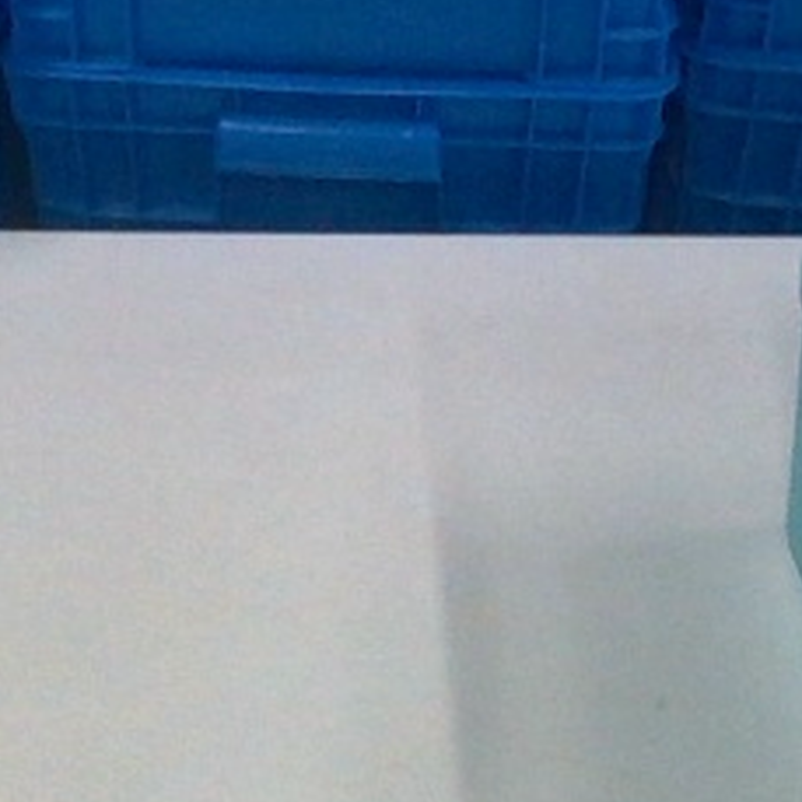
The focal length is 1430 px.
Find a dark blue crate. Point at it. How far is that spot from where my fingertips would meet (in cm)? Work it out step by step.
Where the fingertips would meet: at (489, 552), depth ~ 10.0 cm
Dark blue crate: at (243, 152), depth ~ 65.6 cm
Forward = object depth - fingertip depth = 65.6 - 10.0 = 55.6 cm
Right of the fingertips ~ -6.5 cm
Down from the fingertips ~ -5.9 cm
Total distance = sqrt(forward**2 + right**2 + down**2) = sqrt(55.6**2 + (-6.5)**2 + (-5.9)**2) = 56.3 cm
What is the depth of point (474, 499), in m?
0.480
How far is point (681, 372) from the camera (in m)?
0.541
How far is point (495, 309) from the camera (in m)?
0.578
